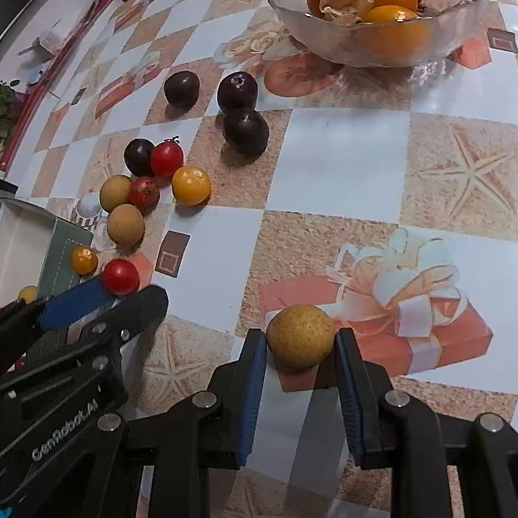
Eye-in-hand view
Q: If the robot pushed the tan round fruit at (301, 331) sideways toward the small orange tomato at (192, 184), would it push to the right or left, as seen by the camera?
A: left
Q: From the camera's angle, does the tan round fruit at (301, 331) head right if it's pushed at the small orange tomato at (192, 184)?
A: no
